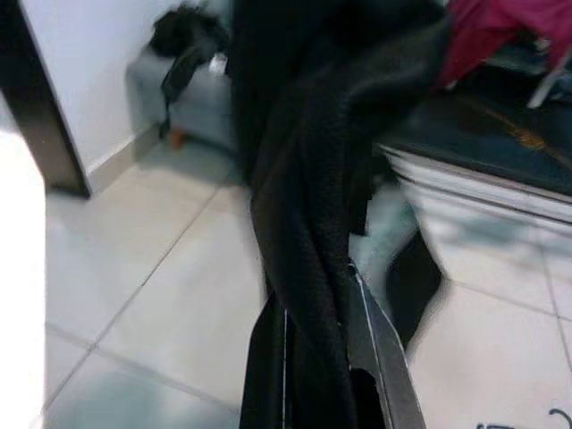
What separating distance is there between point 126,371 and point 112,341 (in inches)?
3.34

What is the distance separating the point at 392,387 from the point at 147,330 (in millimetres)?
933

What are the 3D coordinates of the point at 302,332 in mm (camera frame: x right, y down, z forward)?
(3, 23, 69)

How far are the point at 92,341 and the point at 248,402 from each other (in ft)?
3.136

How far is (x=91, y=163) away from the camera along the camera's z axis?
1113 mm

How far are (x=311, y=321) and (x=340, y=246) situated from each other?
15 mm

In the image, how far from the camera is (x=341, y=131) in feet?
0.226

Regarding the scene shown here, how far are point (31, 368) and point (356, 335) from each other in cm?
100.5

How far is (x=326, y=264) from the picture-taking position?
0.067 metres

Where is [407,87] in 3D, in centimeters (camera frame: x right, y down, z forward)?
(2.7, -2.8, 8.1)

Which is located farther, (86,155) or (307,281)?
(86,155)

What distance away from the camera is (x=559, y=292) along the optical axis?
1087 millimetres

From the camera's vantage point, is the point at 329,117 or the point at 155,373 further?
the point at 155,373

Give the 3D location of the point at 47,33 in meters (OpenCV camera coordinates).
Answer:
(-0.576, -0.432, 0.877)

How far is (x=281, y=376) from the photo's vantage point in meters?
0.068

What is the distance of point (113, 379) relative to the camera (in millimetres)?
812

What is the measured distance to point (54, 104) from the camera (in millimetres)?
935

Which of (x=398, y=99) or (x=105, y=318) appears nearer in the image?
(x=398, y=99)

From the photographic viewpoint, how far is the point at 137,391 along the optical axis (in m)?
0.797

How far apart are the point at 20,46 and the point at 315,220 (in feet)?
3.478

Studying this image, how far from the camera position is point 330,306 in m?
0.067
